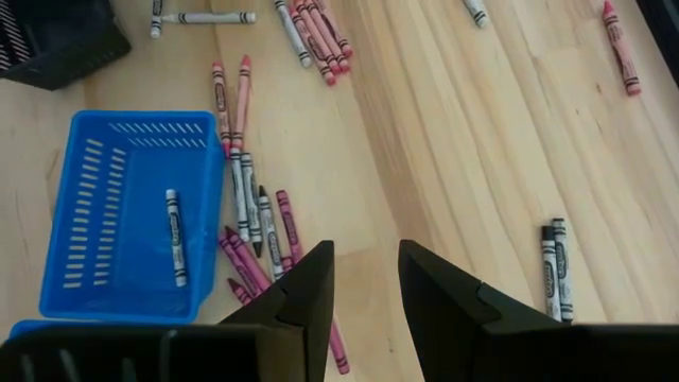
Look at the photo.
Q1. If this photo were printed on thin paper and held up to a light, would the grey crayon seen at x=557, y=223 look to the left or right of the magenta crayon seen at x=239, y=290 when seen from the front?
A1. Right.

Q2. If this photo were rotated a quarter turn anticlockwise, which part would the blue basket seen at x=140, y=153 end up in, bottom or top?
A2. Bottom.

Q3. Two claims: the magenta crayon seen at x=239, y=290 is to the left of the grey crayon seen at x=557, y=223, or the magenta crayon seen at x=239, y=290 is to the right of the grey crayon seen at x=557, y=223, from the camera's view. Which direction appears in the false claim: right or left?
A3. Right.

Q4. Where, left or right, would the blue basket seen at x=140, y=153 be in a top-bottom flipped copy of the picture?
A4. Left.

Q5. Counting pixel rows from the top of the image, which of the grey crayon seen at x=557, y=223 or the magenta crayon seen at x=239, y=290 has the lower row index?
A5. The grey crayon.

